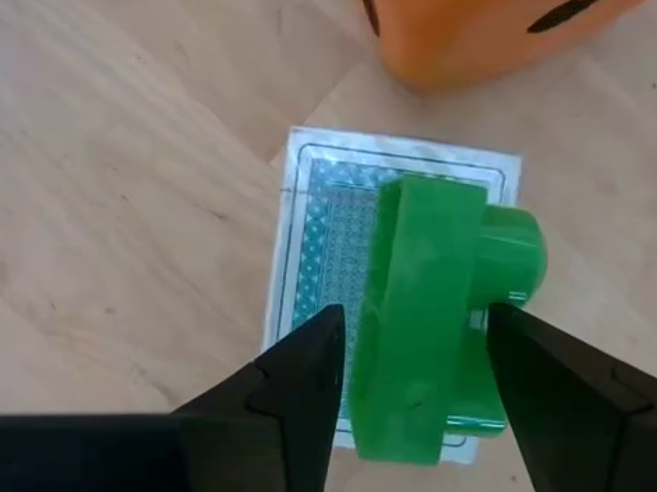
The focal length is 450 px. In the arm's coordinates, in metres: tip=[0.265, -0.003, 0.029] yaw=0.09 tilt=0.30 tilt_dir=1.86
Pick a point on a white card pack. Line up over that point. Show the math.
White card pack: pixel (321, 212)
Going straight down, the gripper lands at: (416, 318)
Gap right in the picture ≈ -0.026 m
Gap up in the picture ≈ 0.025 m
Picture right, in the arm's axes = (cos(yaw), sin(yaw)) = (cos(0.09), sin(0.09)) = (0.996, 0.090)
Picture up, in the arm's axes = (-sin(yaw), cos(yaw)) = (-0.090, 0.996)
Move = gap right * picture right + gap up * picture up = -0.026 * (0.996, 0.090) + 0.025 * (-0.090, 0.996) = (-0.028, 0.023) m
New position = tip + move = (0.265, -0.003) + (-0.028, 0.023) = (0.237, 0.020) m
Distance to move = sqrt((-0.028)^2 + 0.023^2) = 0.036 m
Lined up before the move (within 0.02 m)? 0.036 >= 0.02, so no
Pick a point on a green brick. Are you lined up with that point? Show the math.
Green brick: pixel (433, 318)
Going straight down, the gripper lands at: (416, 318)
Gap right in the picture ≈ 0.003 m
Gap up in the picture ≈ 0.003 m
Picture right, in the arm's axes = (cos(yaw), sin(yaw)) = (cos(0.09), sin(0.09)) = (0.996, 0.090)
Picture up, in the arm's axes = (-sin(yaw), cos(yaw)) = (-0.090, 0.996)
Move = gap right * picture right + gap up * picture up = 0.003 * (0.996, 0.090) + 0.003 * (-0.090, 0.996) = (0.003, 0.003) m
New position = tip + move = (0.265, -0.003) + (0.003, 0.003) = (0.268, 0.000) m
Distance to move = sqrt(0.003^2 + 0.003^2) = 0.004 m
Lined up (within 0.02 m)? 0.004 < 0.02, so yes
